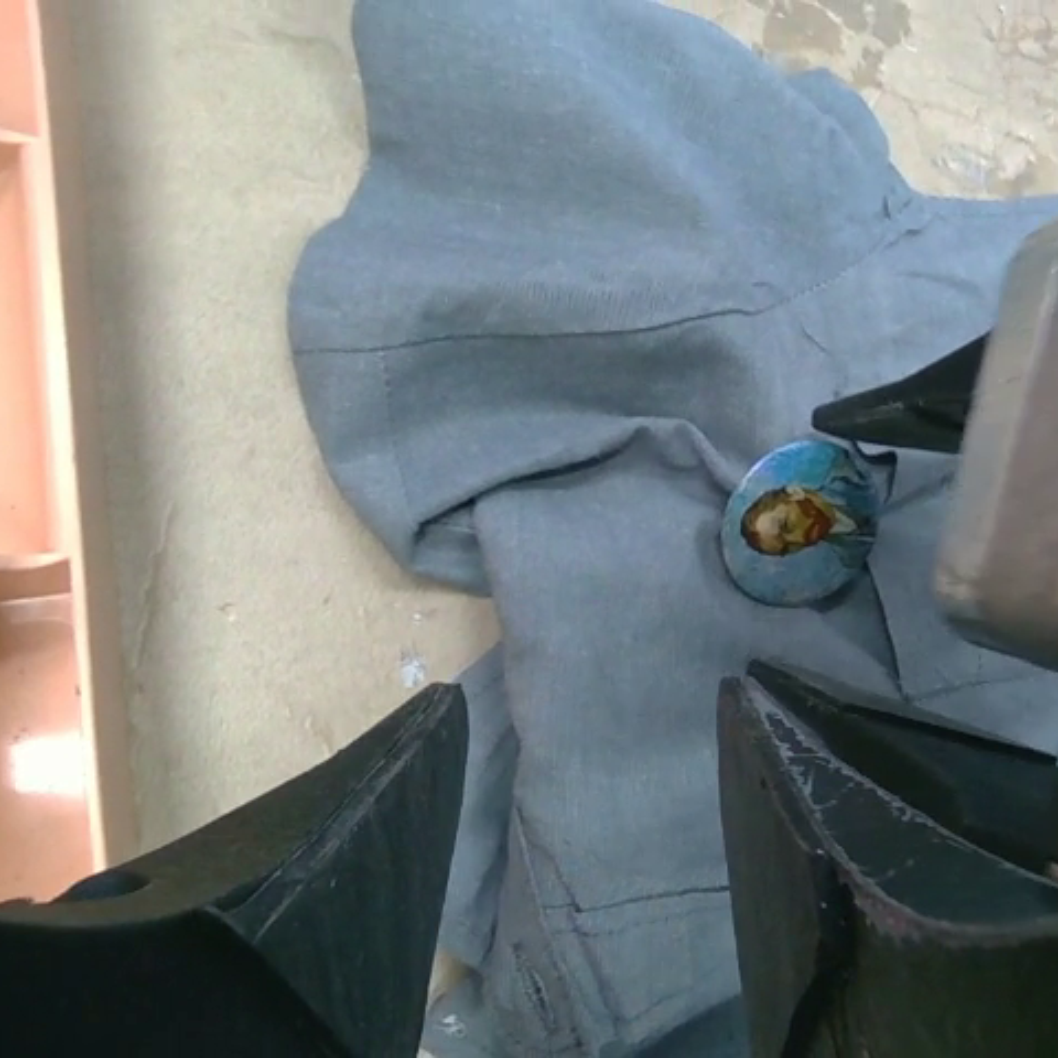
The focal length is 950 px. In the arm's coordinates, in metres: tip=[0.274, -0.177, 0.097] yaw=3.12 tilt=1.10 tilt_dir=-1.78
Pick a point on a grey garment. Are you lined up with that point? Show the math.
Grey garment: pixel (638, 258)
Where the gripper would land if it went straight down: (506, 715)
Offset right in the image ≈ 0.028 m
Offset up in the image ≈ 0.111 m
Image right, in the arm's axes = (cos(yaw), sin(yaw)) = (cos(3.12), sin(3.12)) = (-1.000, 0.022)
Image up, in the arm's axes = (-sin(yaw), cos(yaw)) = (-0.022, -1.000)
Move = offset right * image right + offset up * image up = 0.028 * (-1.000, 0.022) + 0.111 * (-0.022, -1.000) = (-0.030, -0.110) m
Target = tip + move = (0.274, -0.177) + (-0.030, -0.110) = (0.244, -0.287) m
Distance to move = sqrt((-0.030)^2 + (-0.110)^2) = 0.114 m
Lined up (within 0.02 m)? 0.114 >= 0.02, so no
